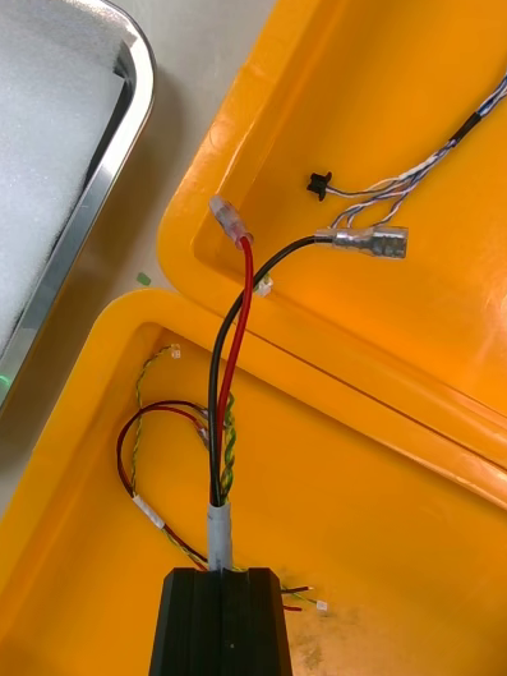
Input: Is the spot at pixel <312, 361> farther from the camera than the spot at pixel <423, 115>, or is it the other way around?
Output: The farther one is the spot at pixel <423, 115>.
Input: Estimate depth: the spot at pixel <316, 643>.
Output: 0.298 m.
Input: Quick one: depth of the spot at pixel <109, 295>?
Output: It's 0.278 m away.
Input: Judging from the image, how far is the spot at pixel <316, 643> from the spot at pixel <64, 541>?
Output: I'd say 0.160 m.
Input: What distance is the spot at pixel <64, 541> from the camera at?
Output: I'd estimate 0.291 m.
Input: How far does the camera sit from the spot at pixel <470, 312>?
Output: The depth is 0.276 m.
